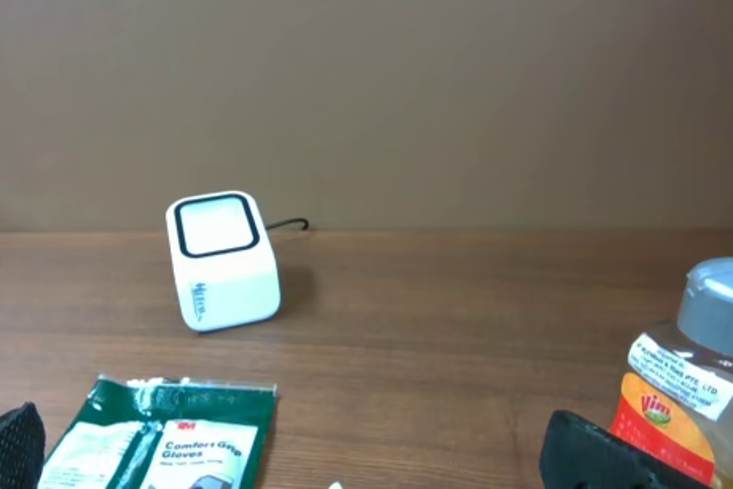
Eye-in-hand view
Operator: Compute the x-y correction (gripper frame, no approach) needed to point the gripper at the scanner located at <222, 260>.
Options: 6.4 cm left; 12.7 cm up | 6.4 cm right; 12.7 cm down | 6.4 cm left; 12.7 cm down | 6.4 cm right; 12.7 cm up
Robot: 6.4 cm left; 12.7 cm down
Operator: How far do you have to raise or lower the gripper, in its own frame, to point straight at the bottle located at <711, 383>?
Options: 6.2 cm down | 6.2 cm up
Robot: 6.2 cm down
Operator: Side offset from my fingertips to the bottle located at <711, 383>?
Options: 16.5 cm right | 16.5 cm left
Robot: 16.5 cm right
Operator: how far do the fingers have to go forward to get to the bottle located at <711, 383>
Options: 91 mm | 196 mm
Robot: 91 mm
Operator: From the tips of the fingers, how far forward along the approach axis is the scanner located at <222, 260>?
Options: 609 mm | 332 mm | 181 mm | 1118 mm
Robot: 332 mm
